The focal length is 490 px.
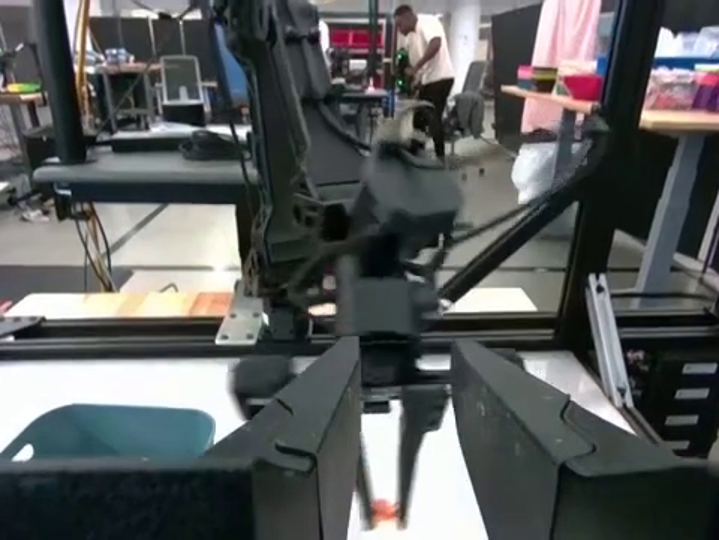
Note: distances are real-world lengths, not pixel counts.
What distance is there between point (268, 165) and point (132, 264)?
103.58 inches

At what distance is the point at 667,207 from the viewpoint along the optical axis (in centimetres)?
206.3

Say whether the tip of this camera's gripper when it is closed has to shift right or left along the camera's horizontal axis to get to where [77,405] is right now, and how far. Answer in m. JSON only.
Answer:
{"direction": "left", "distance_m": 0.250}

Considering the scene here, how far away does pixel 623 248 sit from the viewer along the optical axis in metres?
2.822

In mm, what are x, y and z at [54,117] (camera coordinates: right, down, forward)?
(-539, -269, 856)

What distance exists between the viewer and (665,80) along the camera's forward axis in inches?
73.99

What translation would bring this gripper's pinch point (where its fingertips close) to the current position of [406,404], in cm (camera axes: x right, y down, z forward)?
(1.7, 6.0, 18.0)

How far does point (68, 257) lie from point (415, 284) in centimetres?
315.3

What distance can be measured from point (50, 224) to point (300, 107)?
3694 mm

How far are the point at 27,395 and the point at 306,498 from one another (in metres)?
0.583

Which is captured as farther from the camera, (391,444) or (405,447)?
(391,444)

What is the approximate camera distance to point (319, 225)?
1.236 feet

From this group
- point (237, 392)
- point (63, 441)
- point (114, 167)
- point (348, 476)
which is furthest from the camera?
point (114, 167)

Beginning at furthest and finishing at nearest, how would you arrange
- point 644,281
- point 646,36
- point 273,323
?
point 644,281
point 273,323
point 646,36

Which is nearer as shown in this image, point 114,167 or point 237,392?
point 237,392

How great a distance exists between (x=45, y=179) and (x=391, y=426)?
747 mm

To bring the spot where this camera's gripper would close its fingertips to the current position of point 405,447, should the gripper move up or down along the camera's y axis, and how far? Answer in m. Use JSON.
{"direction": "down", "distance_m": 0.083}

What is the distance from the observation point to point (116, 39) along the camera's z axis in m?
4.944

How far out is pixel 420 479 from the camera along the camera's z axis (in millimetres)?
412

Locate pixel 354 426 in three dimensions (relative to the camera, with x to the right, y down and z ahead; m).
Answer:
(-0.001, 0.027, 0.084)

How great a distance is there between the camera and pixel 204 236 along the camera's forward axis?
10.593 ft

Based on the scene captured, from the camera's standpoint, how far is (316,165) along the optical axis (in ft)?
1.325

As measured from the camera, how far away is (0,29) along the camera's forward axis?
13.355 ft

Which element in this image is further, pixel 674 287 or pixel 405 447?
pixel 674 287

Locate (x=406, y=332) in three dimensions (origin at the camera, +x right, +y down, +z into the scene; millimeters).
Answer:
(27, 36, 283)

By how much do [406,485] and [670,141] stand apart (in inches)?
94.28

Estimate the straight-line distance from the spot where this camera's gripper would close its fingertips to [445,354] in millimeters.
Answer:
492
